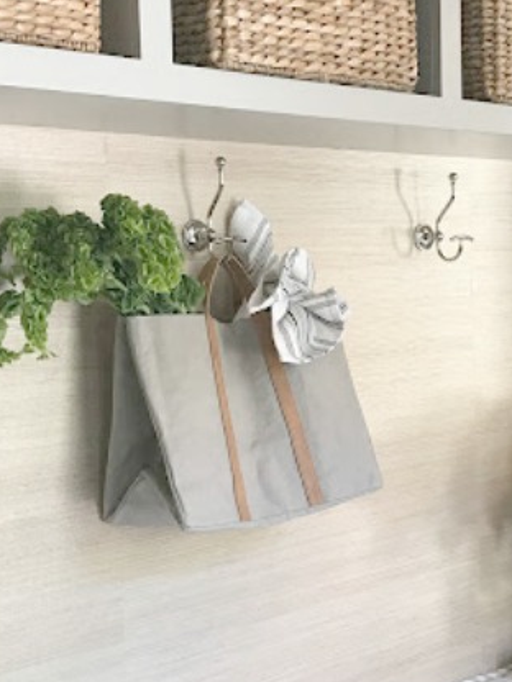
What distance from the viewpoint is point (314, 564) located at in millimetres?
2049

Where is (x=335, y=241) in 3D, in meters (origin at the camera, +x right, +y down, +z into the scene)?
(0.13, -0.16, 2.06)

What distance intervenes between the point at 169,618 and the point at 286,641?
236 mm

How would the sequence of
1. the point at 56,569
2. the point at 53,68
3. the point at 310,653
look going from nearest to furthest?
the point at 53,68, the point at 56,569, the point at 310,653

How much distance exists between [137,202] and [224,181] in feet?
0.76

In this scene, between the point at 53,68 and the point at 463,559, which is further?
the point at 463,559

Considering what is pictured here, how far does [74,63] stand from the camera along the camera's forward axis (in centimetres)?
141

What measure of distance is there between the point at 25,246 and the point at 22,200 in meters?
0.16

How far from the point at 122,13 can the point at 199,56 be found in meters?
0.12

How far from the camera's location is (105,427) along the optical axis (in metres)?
1.79

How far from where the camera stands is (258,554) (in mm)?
1973

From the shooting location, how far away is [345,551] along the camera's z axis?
2.09 metres

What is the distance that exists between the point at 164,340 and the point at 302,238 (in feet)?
1.28

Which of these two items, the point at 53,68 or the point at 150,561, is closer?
the point at 53,68

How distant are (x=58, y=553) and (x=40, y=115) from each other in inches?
22.7

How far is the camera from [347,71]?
1.68 metres

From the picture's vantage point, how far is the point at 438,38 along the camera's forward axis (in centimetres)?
180

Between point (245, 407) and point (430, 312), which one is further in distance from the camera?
point (430, 312)

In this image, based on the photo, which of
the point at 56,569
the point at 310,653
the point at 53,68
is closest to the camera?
the point at 53,68

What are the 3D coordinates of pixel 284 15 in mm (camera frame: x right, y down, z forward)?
(36, -404, 1606)

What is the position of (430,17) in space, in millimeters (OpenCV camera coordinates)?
(245, -455, 1807)

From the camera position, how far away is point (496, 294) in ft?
7.70

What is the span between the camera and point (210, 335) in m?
1.76
